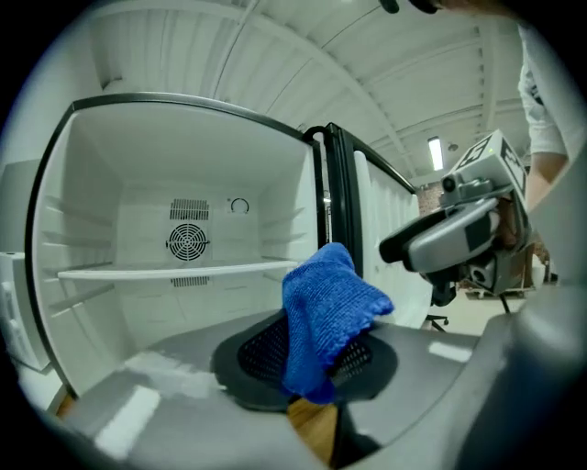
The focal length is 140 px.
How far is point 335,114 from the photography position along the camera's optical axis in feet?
5.093

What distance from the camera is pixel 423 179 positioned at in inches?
97.26

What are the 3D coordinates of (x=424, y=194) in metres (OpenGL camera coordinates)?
(3.106, 1.122, -2.651)

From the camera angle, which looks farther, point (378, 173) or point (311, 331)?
point (378, 173)

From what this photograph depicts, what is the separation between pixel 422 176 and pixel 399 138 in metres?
1.516

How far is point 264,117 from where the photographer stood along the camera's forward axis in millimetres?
160

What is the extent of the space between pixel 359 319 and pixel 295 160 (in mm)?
247

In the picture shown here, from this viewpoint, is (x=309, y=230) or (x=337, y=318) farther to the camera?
(x=309, y=230)

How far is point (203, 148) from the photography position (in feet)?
0.570

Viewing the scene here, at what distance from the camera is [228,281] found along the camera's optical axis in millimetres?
315

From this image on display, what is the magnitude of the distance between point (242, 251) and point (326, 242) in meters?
0.224

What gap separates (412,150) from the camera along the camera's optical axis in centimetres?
193.3

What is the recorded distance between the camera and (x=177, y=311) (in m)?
0.234

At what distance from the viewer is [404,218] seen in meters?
0.284

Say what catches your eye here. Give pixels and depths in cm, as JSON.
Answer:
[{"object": "round fan grille", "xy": [188, 241], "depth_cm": 25.4}]

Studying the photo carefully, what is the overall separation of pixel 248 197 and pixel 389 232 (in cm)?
34.4

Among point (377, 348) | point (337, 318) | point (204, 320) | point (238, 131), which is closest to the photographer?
point (377, 348)

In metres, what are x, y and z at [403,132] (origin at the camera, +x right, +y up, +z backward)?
(1.711, 1.755, -1.612)
